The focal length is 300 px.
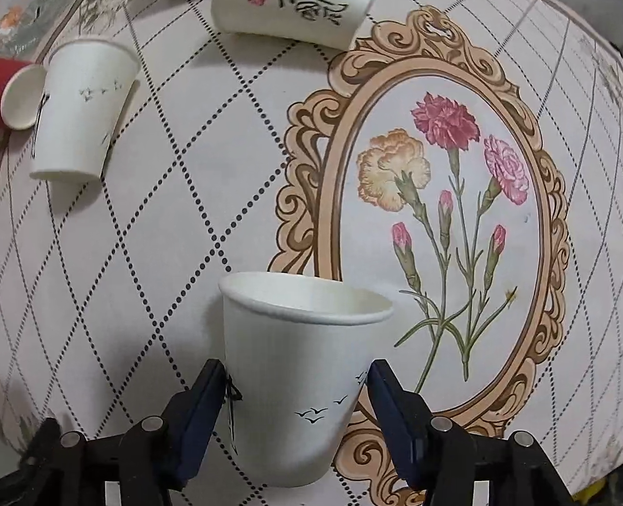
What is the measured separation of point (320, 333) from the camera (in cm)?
8.6

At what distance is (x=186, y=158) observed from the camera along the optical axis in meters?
0.162

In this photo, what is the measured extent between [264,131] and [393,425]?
0.160 metres

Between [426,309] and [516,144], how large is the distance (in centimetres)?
13.9

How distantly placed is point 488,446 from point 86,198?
0.811ft

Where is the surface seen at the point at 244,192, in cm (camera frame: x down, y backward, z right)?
(-3.4, -16.0, -3.6)

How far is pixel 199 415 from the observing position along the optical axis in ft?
0.248

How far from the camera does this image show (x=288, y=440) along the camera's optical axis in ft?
0.305

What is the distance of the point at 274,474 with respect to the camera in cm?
9.6

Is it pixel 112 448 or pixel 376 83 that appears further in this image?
pixel 376 83

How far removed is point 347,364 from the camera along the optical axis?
0.090 meters

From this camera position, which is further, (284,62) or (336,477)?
(284,62)

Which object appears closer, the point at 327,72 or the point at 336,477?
the point at 336,477

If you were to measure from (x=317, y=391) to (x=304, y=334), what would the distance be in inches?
0.83

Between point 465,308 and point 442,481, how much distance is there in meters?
0.127

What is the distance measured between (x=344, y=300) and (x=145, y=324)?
0.117 metres

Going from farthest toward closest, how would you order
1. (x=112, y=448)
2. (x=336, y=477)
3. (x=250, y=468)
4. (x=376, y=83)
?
(x=376, y=83), (x=336, y=477), (x=250, y=468), (x=112, y=448)

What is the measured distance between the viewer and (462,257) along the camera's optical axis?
15.8 cm

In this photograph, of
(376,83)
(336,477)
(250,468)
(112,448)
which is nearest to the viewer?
(112,448)

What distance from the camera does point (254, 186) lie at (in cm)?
16.0

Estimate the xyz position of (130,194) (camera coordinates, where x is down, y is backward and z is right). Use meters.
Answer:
(-0.040, -0.160, -0.112)

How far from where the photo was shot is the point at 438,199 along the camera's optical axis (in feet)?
0.528

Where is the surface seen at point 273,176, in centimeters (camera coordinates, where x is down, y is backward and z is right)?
(-4.3, -16.1, -2.1)
